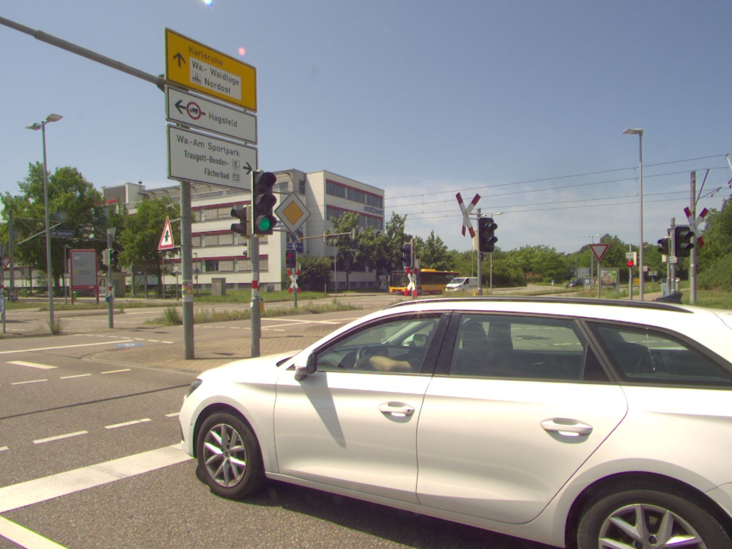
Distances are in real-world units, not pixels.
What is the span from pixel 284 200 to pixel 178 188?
2546 inches

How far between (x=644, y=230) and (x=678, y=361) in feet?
58.7

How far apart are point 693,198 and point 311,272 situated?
36939mm

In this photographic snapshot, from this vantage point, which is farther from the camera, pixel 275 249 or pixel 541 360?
pixel 275 249

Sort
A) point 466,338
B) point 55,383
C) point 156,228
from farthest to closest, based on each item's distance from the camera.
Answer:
point 156,228, point 55,383, point 466,338

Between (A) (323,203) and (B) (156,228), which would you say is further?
(A) (323,203)

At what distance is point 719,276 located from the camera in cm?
3880

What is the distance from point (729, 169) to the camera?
22.0 m

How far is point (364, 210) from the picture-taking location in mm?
70015

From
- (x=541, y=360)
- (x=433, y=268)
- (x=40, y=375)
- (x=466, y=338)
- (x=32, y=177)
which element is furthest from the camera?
(x=433, y=268)

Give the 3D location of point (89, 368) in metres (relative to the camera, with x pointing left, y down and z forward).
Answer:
(5.44, 1.77, 9.25)

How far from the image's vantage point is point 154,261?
49.6 metres

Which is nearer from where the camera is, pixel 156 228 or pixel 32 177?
pixel 156 228

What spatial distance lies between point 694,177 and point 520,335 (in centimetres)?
3102

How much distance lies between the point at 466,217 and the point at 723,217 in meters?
43.2

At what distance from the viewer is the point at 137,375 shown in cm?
838

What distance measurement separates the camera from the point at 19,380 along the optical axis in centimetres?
790

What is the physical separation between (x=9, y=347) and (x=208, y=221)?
50.4m

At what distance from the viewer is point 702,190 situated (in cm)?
2597

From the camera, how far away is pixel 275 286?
56047mm

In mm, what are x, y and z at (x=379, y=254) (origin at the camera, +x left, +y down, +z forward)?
(-1646, -2390, 59824)

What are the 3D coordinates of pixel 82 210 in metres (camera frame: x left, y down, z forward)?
(36.99, -8.07, 61.76)

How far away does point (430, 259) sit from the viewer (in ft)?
242
